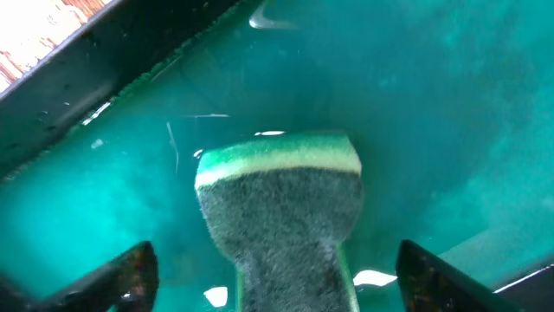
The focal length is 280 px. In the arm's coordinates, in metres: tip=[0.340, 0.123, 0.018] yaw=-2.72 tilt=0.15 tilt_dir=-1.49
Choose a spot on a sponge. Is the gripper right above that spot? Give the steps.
Sponge: pixel (280, 190)
Going straight down, the gripper lands at: (274, 256)
Gap right in the picture ~ 0.001 m
Gap up in the picture ~ 0.026 m
Picture right, in the arm's axes = (cos(yaw), sin(yaw)) = (cos(-2.72), sin(-2.72)) = (-0.912, -0.409)
Picture up, in the arm's axes = (-sin(yaw), cos(yaw)) = (0.409, -0.912)
Move = gap right * picture right + gap up * picture up = 0.001 * (-0.912, -0.409) + 0.026 * (0.409, -0.912) = (0.010, -0.024) m
New position = tip + move = (0.340, 0.123) + (0.010, -0.024) = (0.350, 0.099) m
Distance to move = sqrt(0.010**2 + (-0.024)**2) = 0.026 m
Lined up (within 0.02 m)? 0.026 >= 0.02, so no
